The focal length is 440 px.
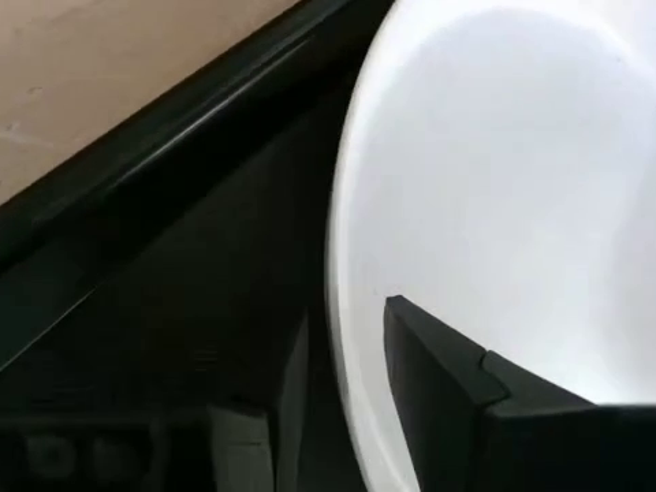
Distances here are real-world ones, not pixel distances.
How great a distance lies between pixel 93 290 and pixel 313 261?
0.056 metres

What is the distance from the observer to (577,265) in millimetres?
175

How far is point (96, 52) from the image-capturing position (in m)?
0.106

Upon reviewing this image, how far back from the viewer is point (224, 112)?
9.6cm

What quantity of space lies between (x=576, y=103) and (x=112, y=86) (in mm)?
173

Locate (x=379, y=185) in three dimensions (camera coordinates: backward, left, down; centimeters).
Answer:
(-13.2, -1.5, -1.8)

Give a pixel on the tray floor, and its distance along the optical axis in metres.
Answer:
[152, 274], 0.105 metres

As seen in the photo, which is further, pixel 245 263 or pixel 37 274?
pixel 245 263

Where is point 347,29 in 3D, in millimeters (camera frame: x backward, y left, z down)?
(-121, -5, -59)

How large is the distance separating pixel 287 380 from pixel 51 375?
5.7 centimetres

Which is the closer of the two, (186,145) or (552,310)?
(186,145)

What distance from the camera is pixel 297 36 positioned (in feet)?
0.346

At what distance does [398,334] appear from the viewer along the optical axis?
93 mm

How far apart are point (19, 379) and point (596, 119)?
0.219 meters

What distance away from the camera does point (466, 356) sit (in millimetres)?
74

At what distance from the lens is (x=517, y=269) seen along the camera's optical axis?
0.160 meters

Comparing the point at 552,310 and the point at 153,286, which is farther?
the point at 552,310

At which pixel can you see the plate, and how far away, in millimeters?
(535, 178), 168 millimeters

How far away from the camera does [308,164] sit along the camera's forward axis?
0.423ft
